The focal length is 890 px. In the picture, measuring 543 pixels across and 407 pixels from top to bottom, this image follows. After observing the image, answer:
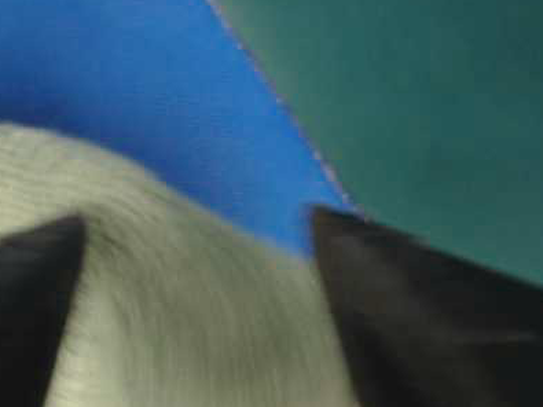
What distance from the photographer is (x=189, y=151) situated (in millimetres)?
257

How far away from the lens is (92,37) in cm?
25.0

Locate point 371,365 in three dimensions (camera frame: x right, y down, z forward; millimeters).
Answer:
(14, 23, 128)

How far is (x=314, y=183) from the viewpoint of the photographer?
0.27 meters

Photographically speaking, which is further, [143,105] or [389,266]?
[143,105]

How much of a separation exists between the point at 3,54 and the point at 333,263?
137mm

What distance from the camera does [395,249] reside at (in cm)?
12.6

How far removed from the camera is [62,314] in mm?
134

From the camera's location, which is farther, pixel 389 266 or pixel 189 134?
pixel 189 134

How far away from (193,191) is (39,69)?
5.5 cm

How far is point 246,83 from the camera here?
26.7cm

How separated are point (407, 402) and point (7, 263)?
0.06 meters

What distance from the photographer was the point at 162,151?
0.25 m

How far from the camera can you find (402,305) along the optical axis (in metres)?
0.11

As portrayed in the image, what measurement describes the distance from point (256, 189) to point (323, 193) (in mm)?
22

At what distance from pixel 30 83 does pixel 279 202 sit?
8.0 cm

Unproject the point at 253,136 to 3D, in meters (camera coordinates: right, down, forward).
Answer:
(-0.005, -0.020, 0.265)

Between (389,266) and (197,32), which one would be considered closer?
(389,266)

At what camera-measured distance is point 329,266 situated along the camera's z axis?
0.478 feet

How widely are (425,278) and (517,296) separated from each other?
1.2cm

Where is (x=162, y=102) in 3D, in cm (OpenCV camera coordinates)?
(-3.1, -2.9, 25.6)
